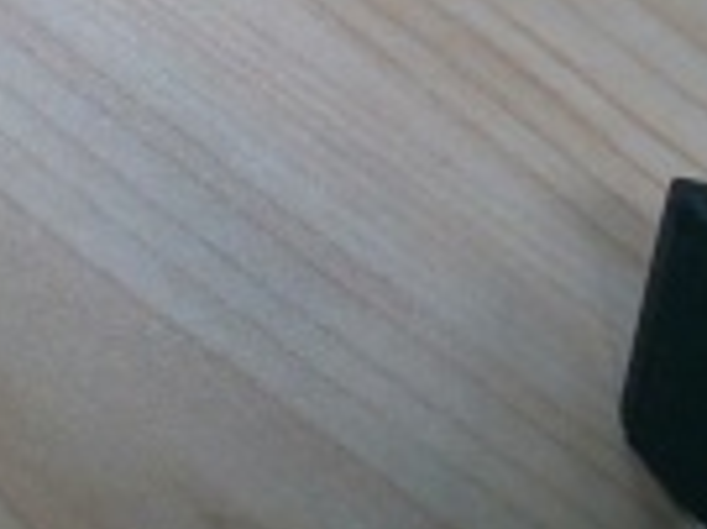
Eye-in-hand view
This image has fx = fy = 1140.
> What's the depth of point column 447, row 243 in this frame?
Around 4.5 in.
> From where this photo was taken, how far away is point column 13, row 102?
Around 4.4 in.
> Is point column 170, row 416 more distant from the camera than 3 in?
Yes.
